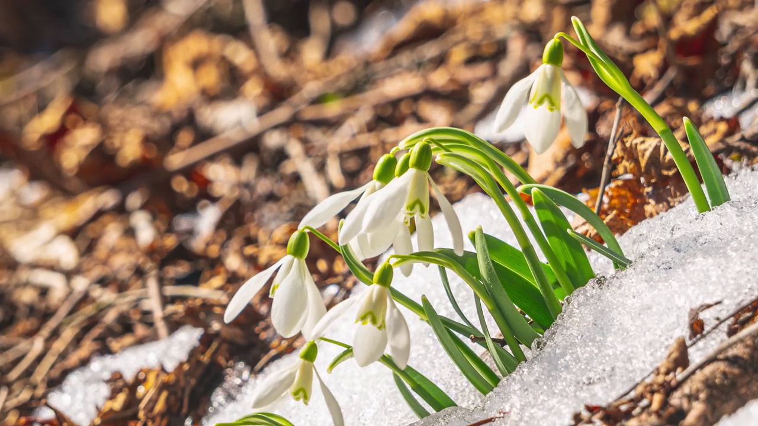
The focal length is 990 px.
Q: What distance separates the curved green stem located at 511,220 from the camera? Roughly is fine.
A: The camera sees the curved green stem located at 511,220 at a depth of 42 cm.
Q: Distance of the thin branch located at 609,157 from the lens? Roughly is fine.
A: The range from the camera to the thin branch located at 609,157 is 54 cm.
